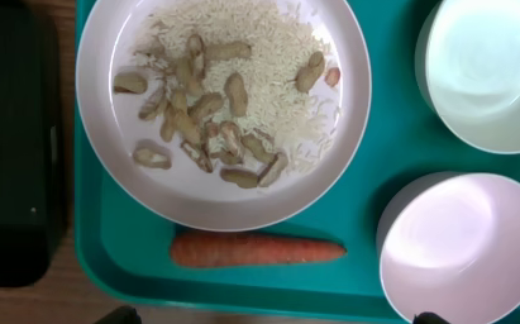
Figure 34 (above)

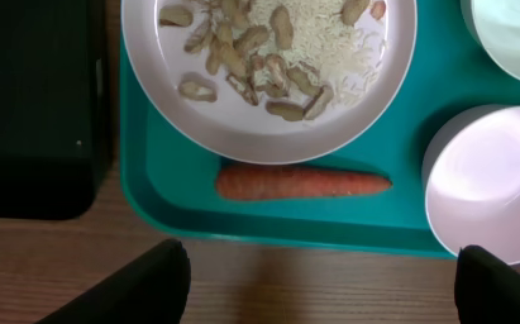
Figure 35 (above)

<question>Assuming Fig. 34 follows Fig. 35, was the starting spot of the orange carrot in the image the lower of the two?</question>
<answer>no</answer>
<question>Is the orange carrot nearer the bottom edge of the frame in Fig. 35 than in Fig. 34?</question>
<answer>no</answer>
